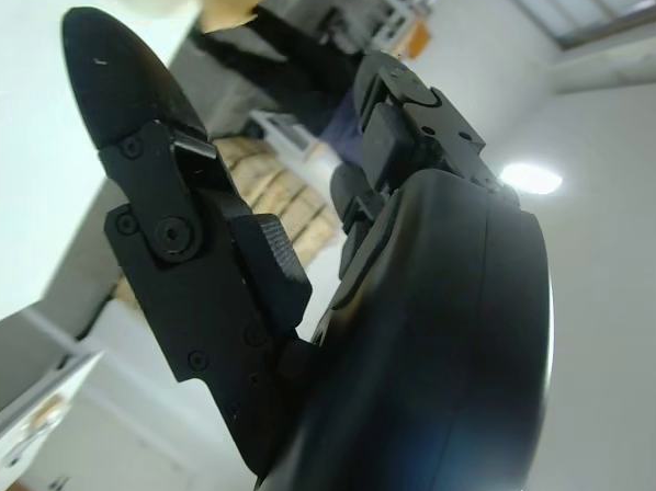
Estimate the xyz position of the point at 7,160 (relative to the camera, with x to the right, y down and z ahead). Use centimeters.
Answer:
(-35.7, -9.5, 35.1)

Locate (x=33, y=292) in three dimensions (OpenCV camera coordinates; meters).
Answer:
(-0.550, 0.087, 0.596)

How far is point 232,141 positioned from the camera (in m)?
3.145

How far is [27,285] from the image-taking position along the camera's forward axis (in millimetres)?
566

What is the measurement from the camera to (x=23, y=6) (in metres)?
0.249

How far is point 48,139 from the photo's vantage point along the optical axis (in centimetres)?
38.4

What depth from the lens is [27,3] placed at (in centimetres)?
25.1

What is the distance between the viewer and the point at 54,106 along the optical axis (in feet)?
1.174

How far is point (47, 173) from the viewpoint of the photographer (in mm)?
422

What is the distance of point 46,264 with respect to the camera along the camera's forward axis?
57.8 centimetres

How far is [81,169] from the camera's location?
48.0 centimetres

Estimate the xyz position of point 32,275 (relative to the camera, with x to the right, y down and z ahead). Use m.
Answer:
(-0.516, 0.053, 0.557)
